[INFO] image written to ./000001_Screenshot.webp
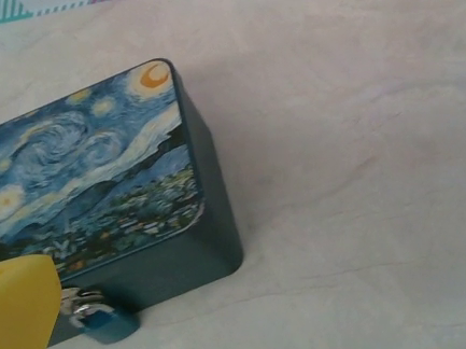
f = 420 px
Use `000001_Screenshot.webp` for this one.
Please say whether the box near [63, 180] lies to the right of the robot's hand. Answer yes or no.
no
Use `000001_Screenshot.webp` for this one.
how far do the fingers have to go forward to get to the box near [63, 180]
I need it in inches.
5.1 inches
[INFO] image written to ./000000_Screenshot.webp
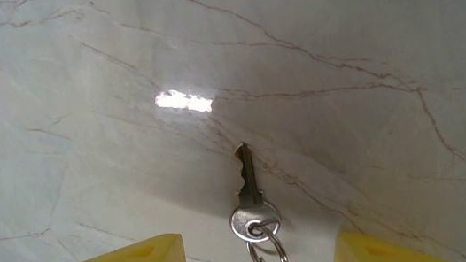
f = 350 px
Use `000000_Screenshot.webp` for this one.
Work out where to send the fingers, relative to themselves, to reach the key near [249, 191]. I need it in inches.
left by 0.1 inches, up by 0.5 inches and forward by 0.4 inches
